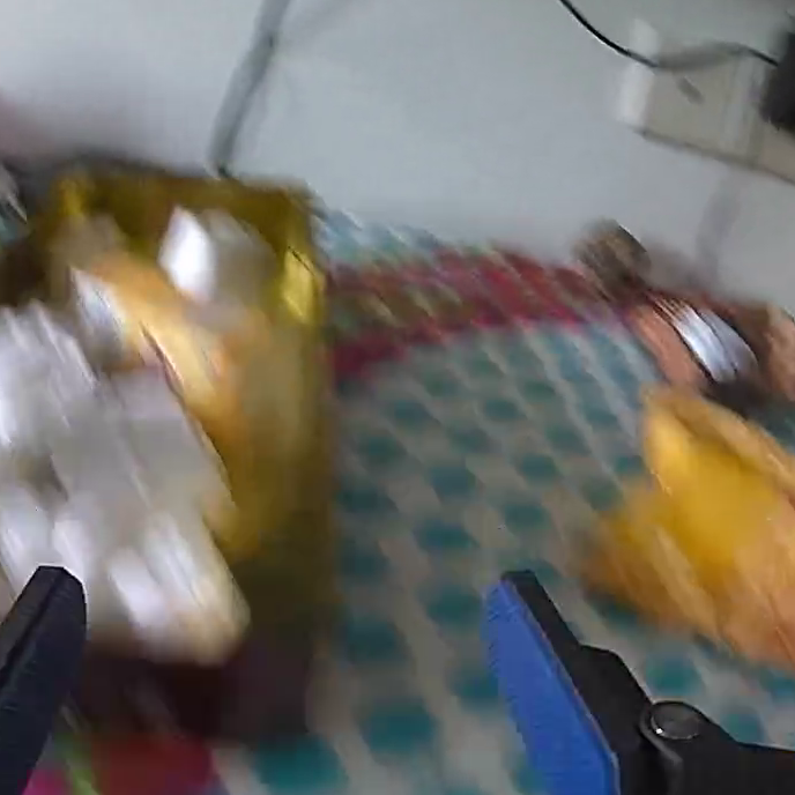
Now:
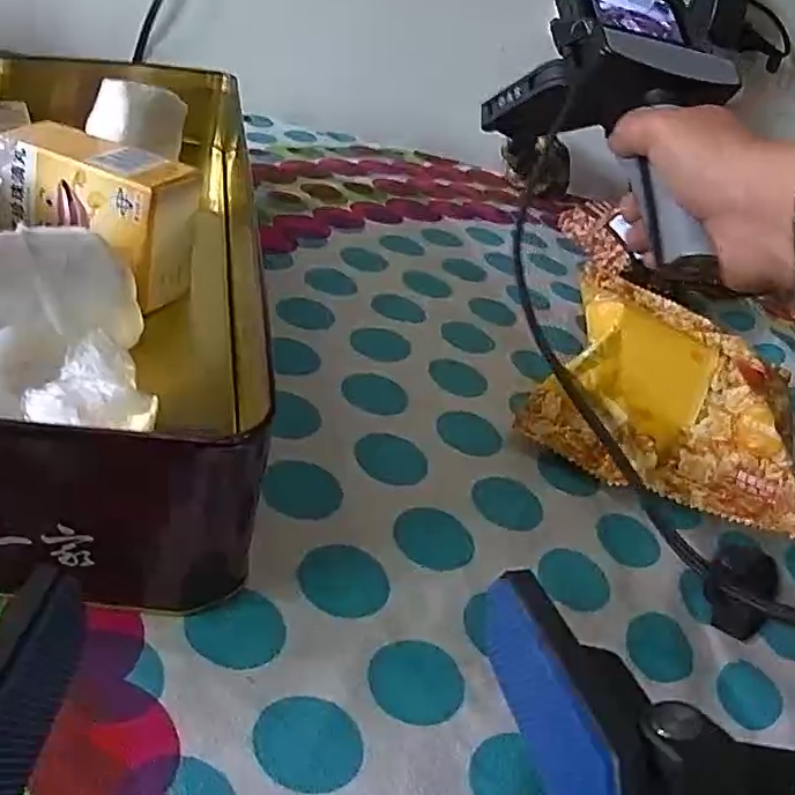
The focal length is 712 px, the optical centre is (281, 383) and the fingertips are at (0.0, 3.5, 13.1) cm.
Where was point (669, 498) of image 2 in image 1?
[719, 632]
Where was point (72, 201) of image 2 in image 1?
[152, 346]
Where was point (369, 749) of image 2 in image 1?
out of view
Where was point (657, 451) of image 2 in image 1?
[710, 590]
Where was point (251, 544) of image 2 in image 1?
[315, 686]
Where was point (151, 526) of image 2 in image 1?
[223, 663]
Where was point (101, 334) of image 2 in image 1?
[180, 504]
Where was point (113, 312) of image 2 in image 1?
[192, 480]
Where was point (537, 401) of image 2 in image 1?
[600, 539]
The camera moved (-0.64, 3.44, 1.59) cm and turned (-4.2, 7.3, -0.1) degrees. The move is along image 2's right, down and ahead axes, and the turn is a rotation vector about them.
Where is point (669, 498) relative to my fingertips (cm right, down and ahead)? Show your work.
Same point in image 1: (719, 632)
Lens distortion: too large to triangulate
Depth ≈ 22.9 cm
Right of the camera ≈ 14.1 cm
Down from the camera ≈ 4.2 cm
Offset = (right, down, depth) − fingertips = (14.1, 4.2, 22.9) − (0.0, 3.5, 13.1) = (14.1, 0.7, 9.8) cm
Would the fingertips close on that exact spot? no
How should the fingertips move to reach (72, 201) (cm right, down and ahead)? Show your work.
Same point in image 1: (152, 346)
Lens distortion: too large to triangulate
Depth ≈ 24.1 cm
Right of the camera ≈ -7.5 cm
Down from the camera ≈ -6.5 cm
Offset = (right, down, depth) − fingertips = (-7.5, -6.5, 24.1) − (0.0, 3.5, 13.1) = (-7.5, -10.0, 11.0) cm
Would the fingertips close on that exact spot? no
